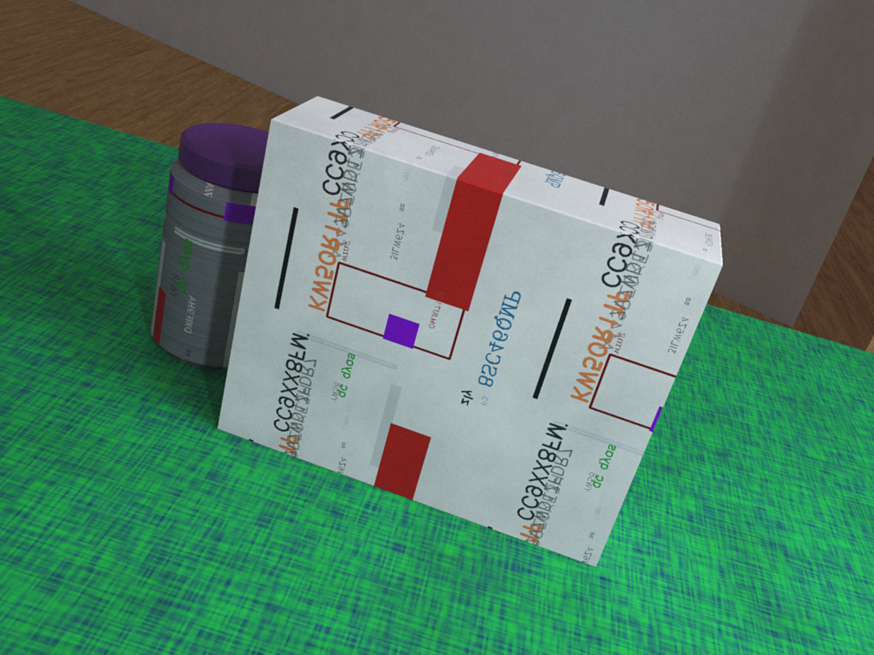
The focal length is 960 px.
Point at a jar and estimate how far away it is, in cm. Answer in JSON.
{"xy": [207, 241], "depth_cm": 49.4}
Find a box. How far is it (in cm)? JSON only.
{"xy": [460, 324], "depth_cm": 43.2}
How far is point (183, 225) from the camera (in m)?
0.497
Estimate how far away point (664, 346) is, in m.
0.412
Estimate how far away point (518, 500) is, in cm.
46.1
